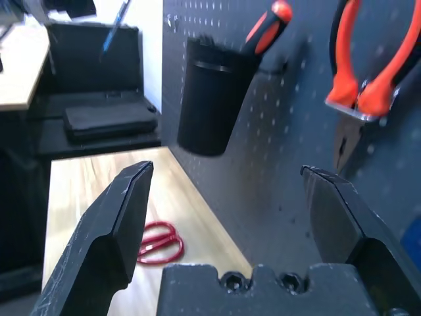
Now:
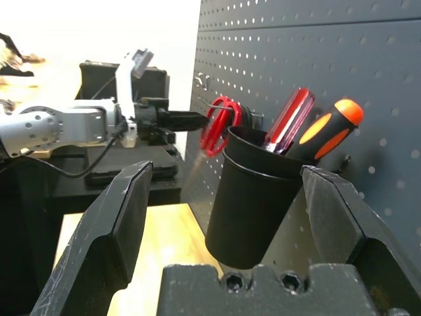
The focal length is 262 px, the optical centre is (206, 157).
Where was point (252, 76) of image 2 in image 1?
[214, 7]
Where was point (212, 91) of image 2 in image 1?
[181, 32]
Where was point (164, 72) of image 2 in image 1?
[136, 28]
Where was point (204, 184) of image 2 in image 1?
hidden
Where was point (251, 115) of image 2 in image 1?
[214, 42]
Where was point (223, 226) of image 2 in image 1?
[189, 122]
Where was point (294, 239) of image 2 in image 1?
[253, 143]
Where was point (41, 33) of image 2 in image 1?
out of view
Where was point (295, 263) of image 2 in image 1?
[255, 163]
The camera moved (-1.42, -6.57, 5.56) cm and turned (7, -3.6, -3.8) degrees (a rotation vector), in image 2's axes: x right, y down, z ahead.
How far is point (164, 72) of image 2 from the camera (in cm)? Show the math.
Same point in image 1: (136, 28)
Lens distortion: small
Corrected for the turn = (136, 28) rotated by (-7, 3.6, 3.8) degrees = (164, 64)
Disparity in y = 64 − 72 = -8 px, too small to triangulate
Depth by eye ≈ 146.7 cm
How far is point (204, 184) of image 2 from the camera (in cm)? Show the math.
Same point in image 1: hidden, so can't triangulate
Depth by eye ≈ 56.7 cm
